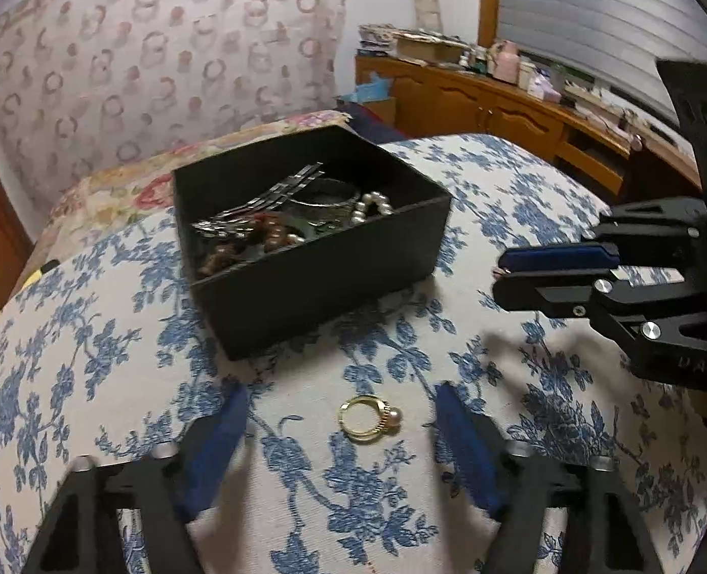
- In this picture, how far from the camera is point (404,413)? A rough figure will do.
- 130 millimetres
- In this picture, how far from the camera is point (283,125)? A rough figure will do.
- 1183 millimetres
- In this picture, how far from the camera is point (552,217)? A rough figure will do.
- 246 millimetres
- In this picture, how far from the camera is point (521,543)? A rough figure will do.
- 39 millimetres
- In this picture, how far from the camera is point (114,236)? A rough figure will do.
- 220 millimetres
- In this picture, how far from the camera is point (467,507)? A rough figure will do.
- 99 millimetres
- How far does the camera sit from point (226,113)? A rough figure will do.
- 1632 millimetres
